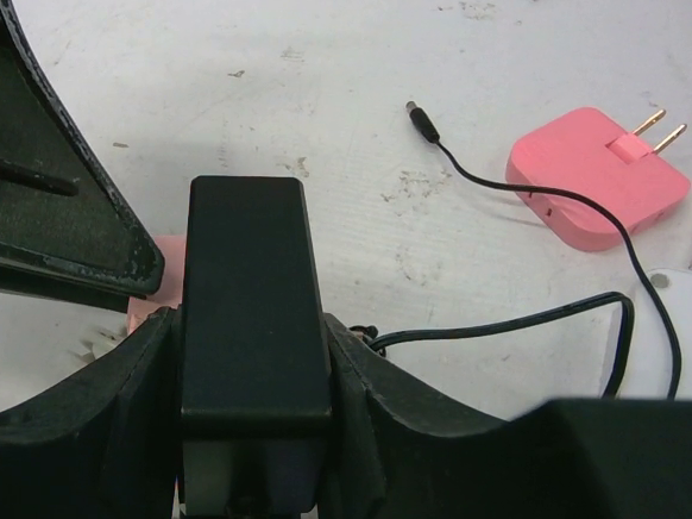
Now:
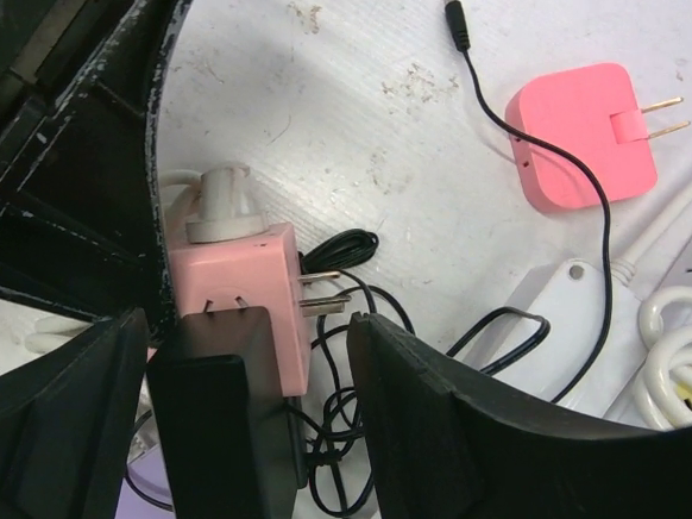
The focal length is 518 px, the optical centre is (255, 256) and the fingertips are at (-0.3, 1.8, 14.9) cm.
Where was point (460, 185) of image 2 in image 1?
[495, 254]
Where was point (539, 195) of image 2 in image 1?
[580, 234]
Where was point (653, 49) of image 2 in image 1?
[613, 92]
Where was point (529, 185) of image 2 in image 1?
[564, 229]
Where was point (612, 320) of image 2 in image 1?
out of view
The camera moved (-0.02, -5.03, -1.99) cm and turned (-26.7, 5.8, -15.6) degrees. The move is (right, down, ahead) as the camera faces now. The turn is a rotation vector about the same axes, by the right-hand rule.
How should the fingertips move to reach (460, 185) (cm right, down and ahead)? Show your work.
In image 1: (495, 254)
Lens distortion: small
With the camera's turn undone = (495, 254) rotated by (26.7, -5.8, 15.6) degrees = (477, 67)
Disparity in y = 67 - 185 = -118 px
Pixels from centre = 67 - 256 = -189 px
Depth = (focal length * move down - pixels from centre * move ahead) / disparity = (518 * (-5.03) - (-189) * (-1.99)) / (-118) = (-2605.54 - 376.11) / (-118) = -2981.65 / (-118) = 25.3 cm
Right of the camera = (x - centre x) * depth / focal length = (460 - 255) * 25.3 / 518 = 10.0 cm
Down from the camera = (y - centre y) * depth / focal length = (185 - 256) * 25.3 / 518 = -3.5 cm
From the fingertips = (right, down, depth) - fingertips = (10.0, -3.5, 25.3) - (-0.3, 1.8, 14.9) = (10.3, -5.3, 10.4) cm
Between the fingers? no
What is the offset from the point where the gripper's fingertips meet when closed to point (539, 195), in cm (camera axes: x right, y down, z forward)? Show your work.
In image 1: (580, 234)
Lens distortion: small
With the camera's turn undone = (580, 234) rotated by (26.7, -5.8, 15.6) degrees = (564, 72)
Disparity in y = 72 - 195 = -123 px
Pixels from centre = 72 - 256 = -184 px
Depth = (focal length * move down - pixels from centre * move ahead) / disparity = (518 * (-5.03) - (-184) * (-1.99)) / (-123) = (-2605.54 - 366.16) / (-123) = -2971.7 / (-123) = 24.2 cm
Right of the camera = (x - centre x) * depth / focal length = (539 - 255) * 24.2 / 518 = 13.3 cm
Down from the camera = (y - centre y) * depth / focal length = (195 - 256) * 24.2 / 518 = -2.8 cm
From the fingertips = (right, down, depth) - fingertips = (13.3, -2.8, 24.2) - (-0.3, 1.8, 14.9) = (13.6, -4.6, 9.3) cm
Between the fingers? no
